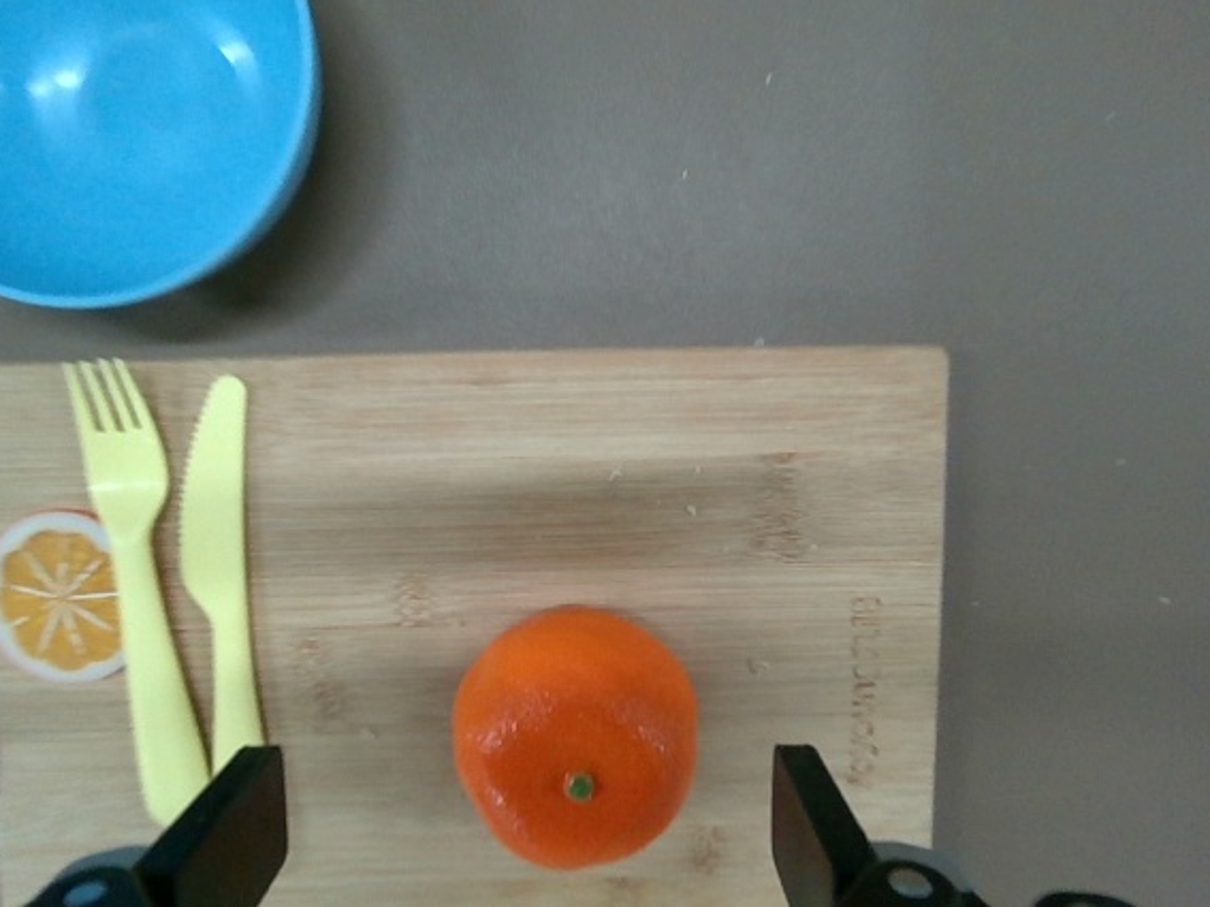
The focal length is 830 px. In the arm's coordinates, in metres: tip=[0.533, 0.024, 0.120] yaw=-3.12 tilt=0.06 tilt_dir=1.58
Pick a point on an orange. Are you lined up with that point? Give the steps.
Orange: at (577, 737)
Spot straight below the gripper: (550, 604)
Gap right in the picture ~ 0.008 m
Gap up in the picture ~ -0.026 m
Picture right, in the arm's axes = (cos(yaw), sin(yaw)) = (cos(-3.12), sin(-3.12)) = (-1.000, -0.022)
Picture up, in the arm's axes = (-sin(yaw), cos(yaw)) = (0.022, -1.000)
Move = gap right * picture right + gap up * picture up = 0.008 * (-1.000, -0.022) + (-0.026) * (0.022, -1.000) = (-0.009, 0.026) m
Target = tip + move = (0.533, 0.024) + (-0.009, 0.026) = (0.524, 0.050) m
Distance to move = sqrt((-0.009)**2 + 0.026**2) = 0.028 m
Lined up (within 0.02 m)? 0.028 >= 0.02, so no
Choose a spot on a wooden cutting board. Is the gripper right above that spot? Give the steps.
Wooden cutting board: at (747, 485)
Spot straight below the gripper: (550, 604)
Gap right in the picture ~ 0.066 m
Gap up in the picture ~ 0.033 m
Picture right, in the arm's axes = (cos(yaw), sin(yaw)) = (cos(-3.12), sin(-3.12)) = (-1.000, -0.022)
Picture up, in the arm's axes = (-sin(yaw), cos(yaw)) = (0.022, -1.000)
Move = gap right * picture right + gap up * picture up = 0.066 * (-1.000, -0.022) + 0.033 * (0.022, -1.000) = (-0.065, -0.034) m
Target = tip + move = (0.533, 0.024) + (-0.065, -0.034) = (0.468, -0.010) m
Distance to move = sqrt((-0.065)**2 + (-0.034)**2) = 0.073 m
Lined up (within 0.02 m)? 0.073 >= 0.02, so no
